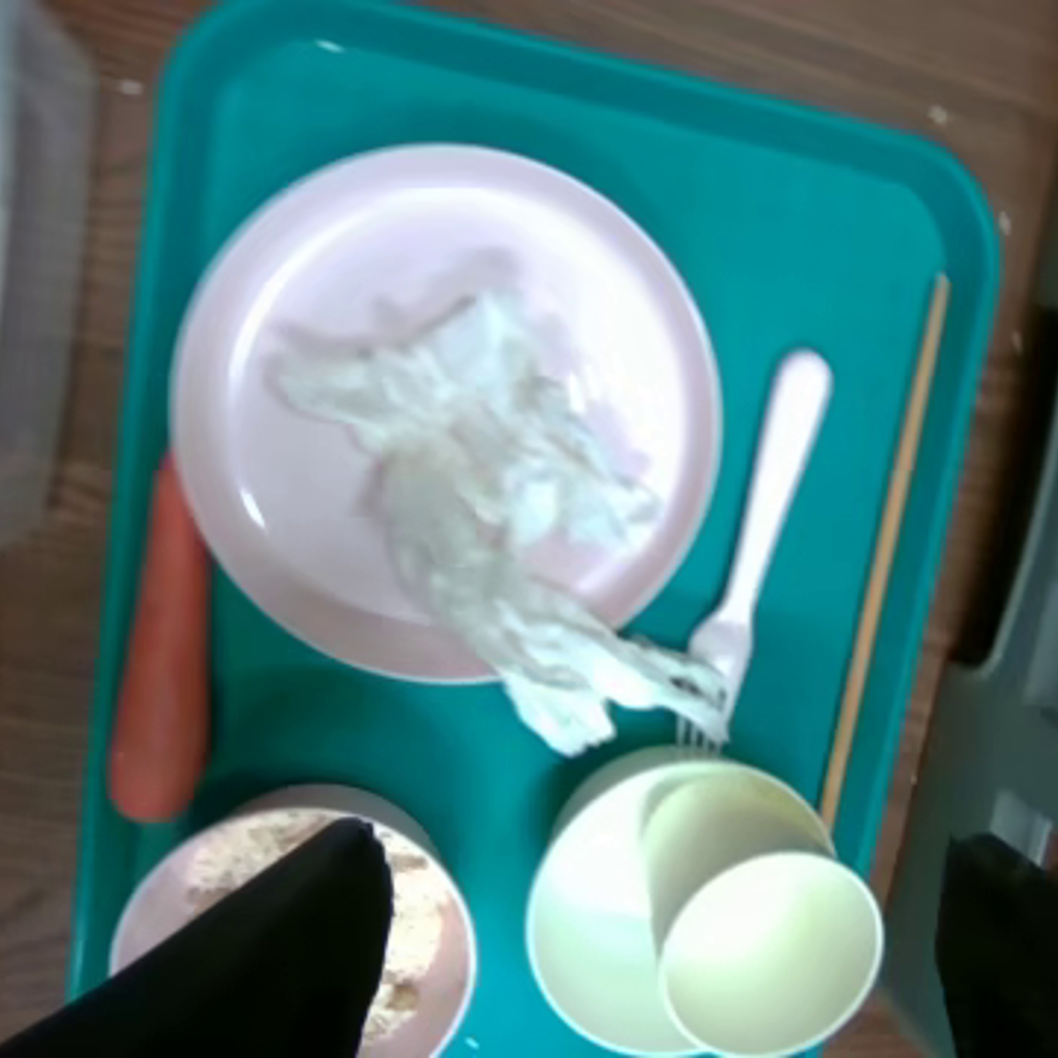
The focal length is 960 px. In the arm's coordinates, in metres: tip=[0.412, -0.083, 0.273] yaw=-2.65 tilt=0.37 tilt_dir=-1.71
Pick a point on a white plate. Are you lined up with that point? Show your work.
White plate: at (418, 224)
Where the gripper would land: (502, 508)
Error right in the picture ≈ -0.027 m
Error up in the picture ≈ 0.100 m
Picture right, in the arm's axes = (cos(yaw), sin(yaw)) = (cos(-2.65), sin(-2.65)) = (-0.882, -0.472)
Picture up, in the arm's axes = (-sin(yaw), cos(yaw)) = (0.472, -0.882)
Move = error right × picture right + error up × picture up = -0.027 × (-0.882, -0.472) + 0.100 × (0.472, -0.882) = (0.071, -0.075) m
Goal = tip + move = (0.412, -0.083) + (0.071, -0.075) = (0.483, -0.158) m
Length of the move = √(0.071² + (-0.075)²) = 0.103 m
Lined up (within 0.02 m)? 0.103 ≥ 0.02, so no
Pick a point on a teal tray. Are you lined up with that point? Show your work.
Teal tray: at (812, 210)
Where the gripper would land: (502, 508)
Error right in the picture ≈ 0.119 m
Error up in the picture ≈ 0.113 m
Picture right, in the arm's axes = (cos(yaw), sin(yaw)) = (cos(-2.65), sin(-2.65)) = (-0.882, -0.472)
Picture up, in the arm's axes = (-sin(yaw), cos(yaw)) = (0.472, -0.882)
Move = error right × picture right + error up × picture up = 0.119 × (-0.882, -0.472) + 0.113 × (0.472, -0.882) = (-0.052, -0.156) m
Goal = tip + move = (0.412, -0.083) + (-0.052, -0.156) = (0.360, -0.239) m
Length of the move = √((-0.052)² + (-0.156)²) = 0.164 m
Lined up (within 0.02 m)? 0.164 ≥ 0.02, so no
